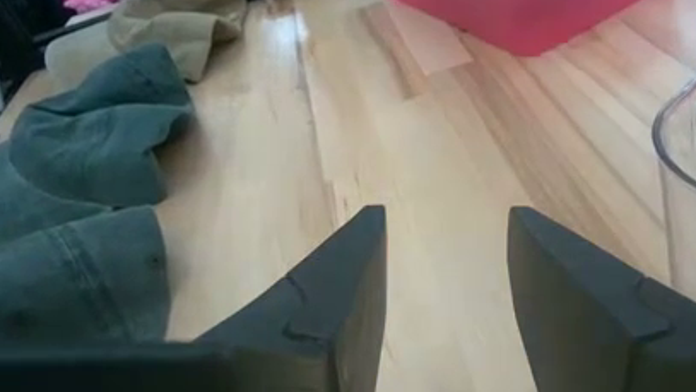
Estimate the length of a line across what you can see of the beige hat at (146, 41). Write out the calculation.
Physical size: about 20.7 cm
Opposite edges: (48, 68), (245, 14)
Size in the image = sqrt((245 - 48)^2 + (68 - 14)^2) = 204 px
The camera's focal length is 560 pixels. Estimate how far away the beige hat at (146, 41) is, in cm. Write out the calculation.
Depth = focal length * physical size / size in the image = 560 * 20.7 / 204 = 56.8 cm
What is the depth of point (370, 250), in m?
0.083
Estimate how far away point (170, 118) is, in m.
0.399
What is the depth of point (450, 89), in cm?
41.5
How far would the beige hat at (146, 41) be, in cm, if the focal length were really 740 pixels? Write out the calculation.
Depth = focal length * physical size / size in the image = 740 * 20.7 / 204 = 75.1 cm
